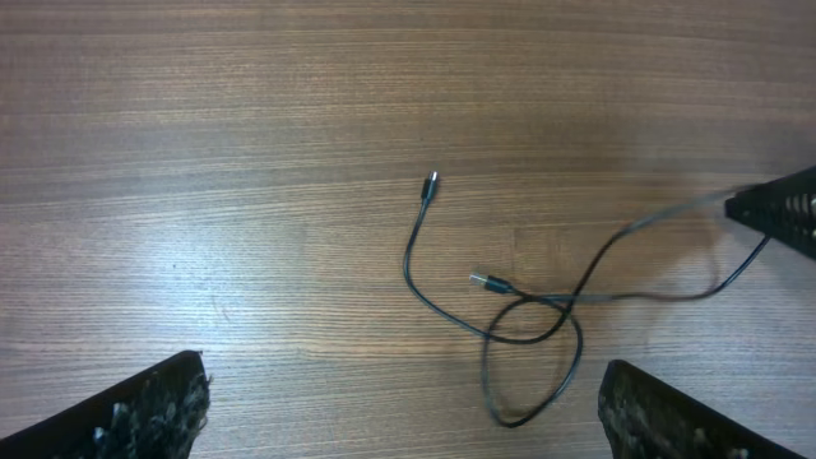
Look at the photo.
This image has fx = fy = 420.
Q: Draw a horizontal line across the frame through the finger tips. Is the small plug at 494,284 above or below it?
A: Above.
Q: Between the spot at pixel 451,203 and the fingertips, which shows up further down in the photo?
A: The fingertips.
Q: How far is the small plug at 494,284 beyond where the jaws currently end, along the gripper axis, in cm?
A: 19.8
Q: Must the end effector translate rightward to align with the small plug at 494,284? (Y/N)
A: Y.
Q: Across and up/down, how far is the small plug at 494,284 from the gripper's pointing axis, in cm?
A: right 6.6, then down 10.6
